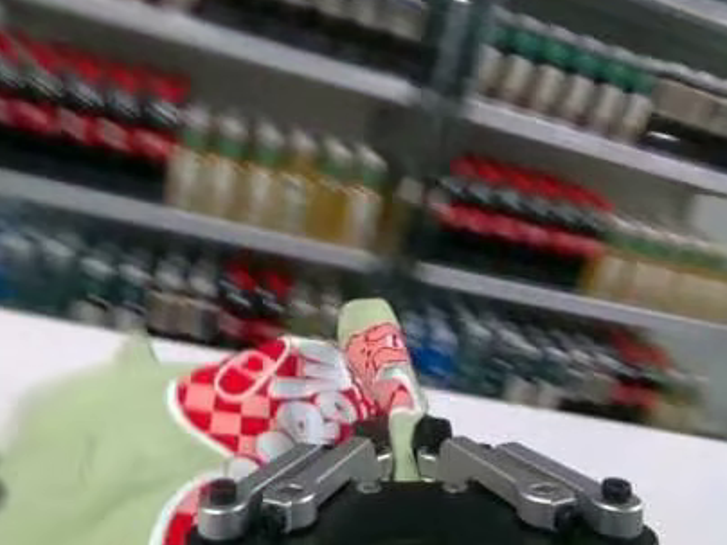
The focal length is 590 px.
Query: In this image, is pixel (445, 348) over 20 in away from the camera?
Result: yes
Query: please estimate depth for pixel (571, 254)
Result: 1.346 m
